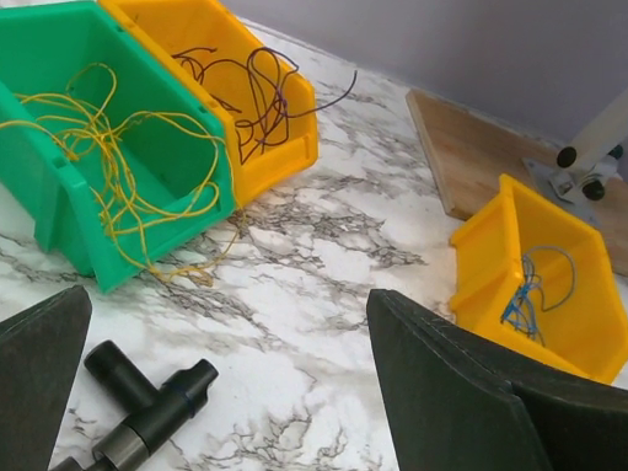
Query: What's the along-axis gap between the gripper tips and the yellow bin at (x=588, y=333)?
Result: about 11.4 centimeters
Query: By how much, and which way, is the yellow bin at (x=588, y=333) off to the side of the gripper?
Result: 28.6 centimeters to the right
